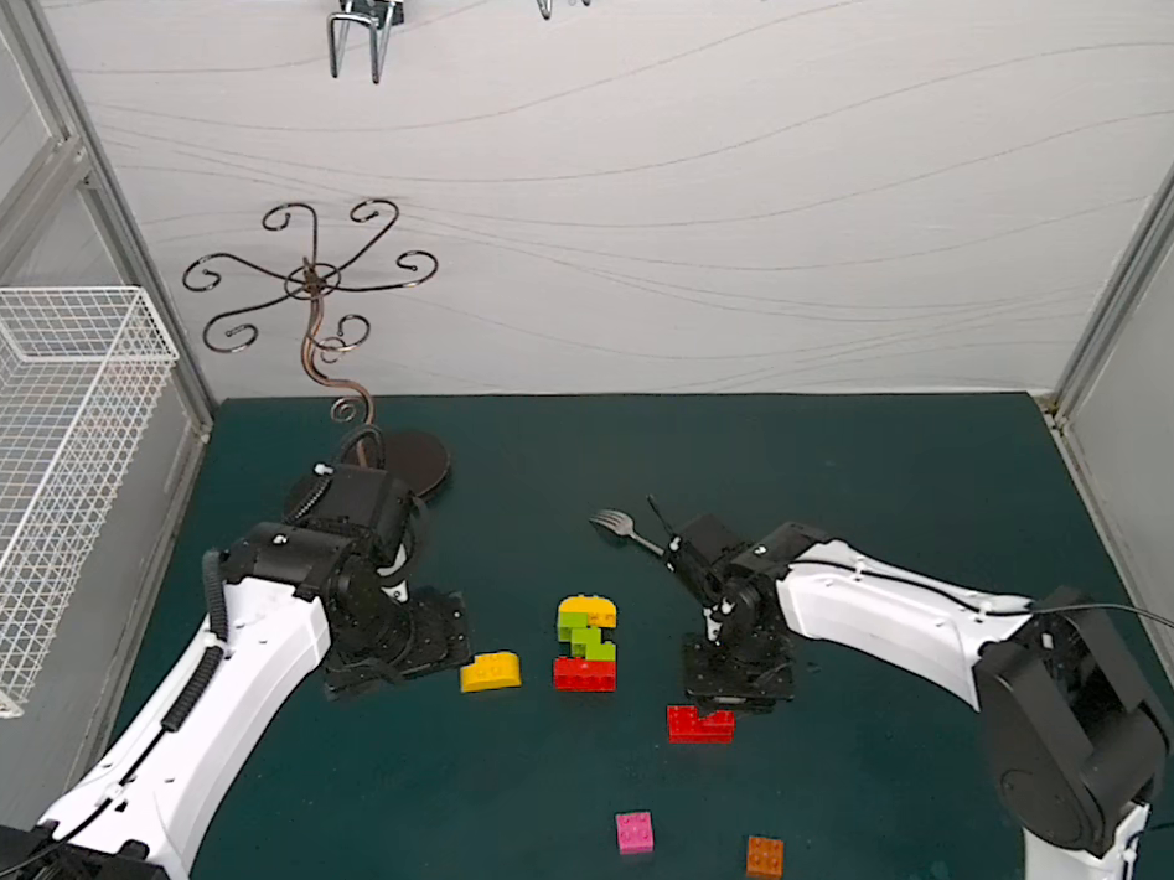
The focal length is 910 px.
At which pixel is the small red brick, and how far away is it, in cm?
(574, 674), 95.9 cm
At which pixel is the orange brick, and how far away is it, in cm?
(765, 854), 84.1 cm
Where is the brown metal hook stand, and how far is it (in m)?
(419, 464), 1.141 m
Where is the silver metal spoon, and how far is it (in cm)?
(619, 523), 110.2 cm
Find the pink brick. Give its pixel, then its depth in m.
(636, 832), 0.857 m
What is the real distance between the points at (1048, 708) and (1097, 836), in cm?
7.9
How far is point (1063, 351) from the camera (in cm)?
121.4
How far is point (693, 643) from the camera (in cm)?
85.4
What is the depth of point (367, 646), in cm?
68.0
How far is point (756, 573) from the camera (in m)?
0.682
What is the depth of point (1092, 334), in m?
1.170
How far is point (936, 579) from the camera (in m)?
0.610
